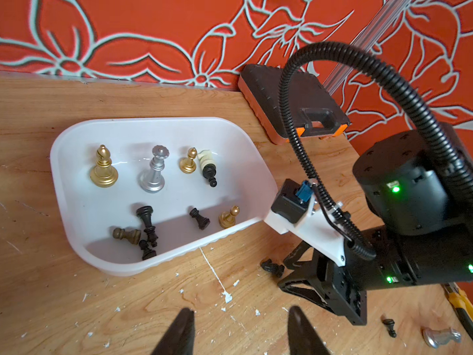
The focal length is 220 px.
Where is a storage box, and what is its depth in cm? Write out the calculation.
Position in the image: (159, 120)
Edges: (61, 217), (251, 139)
Size in pixels = sqrt((251 - 61)^2 + (217 - 139)^2) = 205 px
Real size ≈ 24.9 cm
Depth = focal length * real size / size in pixels = 220 * 24.9 / 205 = 26.7 cm
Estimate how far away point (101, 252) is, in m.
0.238
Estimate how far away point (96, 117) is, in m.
0.322
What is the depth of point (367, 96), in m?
0.678
